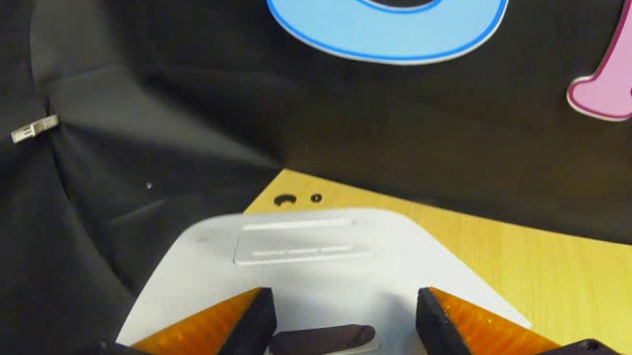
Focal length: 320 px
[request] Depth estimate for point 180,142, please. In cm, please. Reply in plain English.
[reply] The depth of point 180,142 is 59.9 centimetres.
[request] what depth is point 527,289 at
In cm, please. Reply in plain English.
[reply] Point 527,289 has a depth from the camera of 39.0 centimetres.
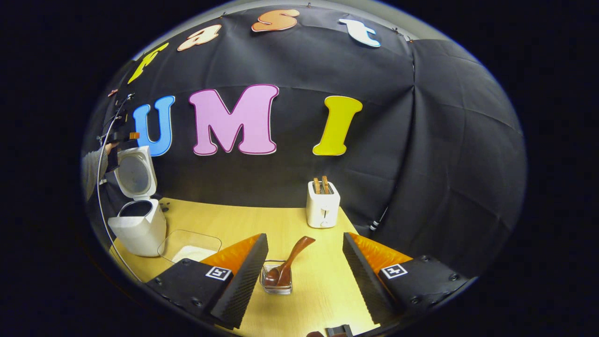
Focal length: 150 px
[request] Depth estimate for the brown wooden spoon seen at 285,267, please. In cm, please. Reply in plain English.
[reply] The depth of the brown wooden spoon seen at 285,267 is 29.2 centimetres.
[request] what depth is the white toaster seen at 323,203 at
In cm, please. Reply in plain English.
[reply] The white toaster seen at 323,203 has a depth from the camera of 54.9 centimetres.
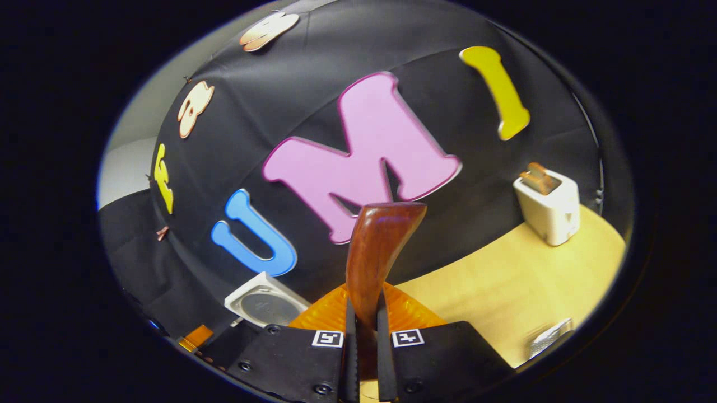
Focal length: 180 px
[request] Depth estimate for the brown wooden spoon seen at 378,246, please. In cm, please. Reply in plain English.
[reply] The depth of the brown wooden spoon seen at 378,246 is 8.7 centimetres.
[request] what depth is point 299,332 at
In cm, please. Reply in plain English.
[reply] Point 299,332 has a depth from the camera of 6.5 centimetres.
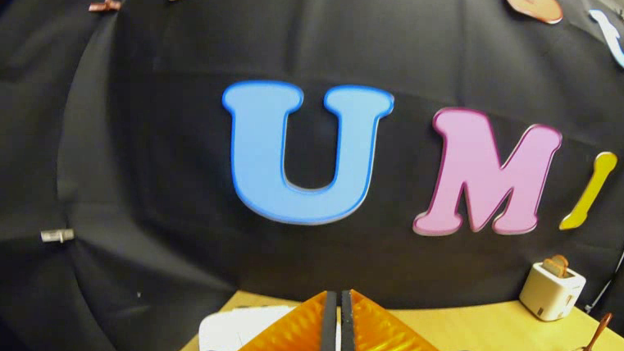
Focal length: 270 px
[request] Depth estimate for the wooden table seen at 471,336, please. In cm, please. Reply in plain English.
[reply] The depth of the wooden table seen at 471,336 is 45.9 centimetres.
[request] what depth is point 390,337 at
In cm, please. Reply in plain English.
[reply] Point 390,337 has a depth from the camera of 8.0 centimetres.
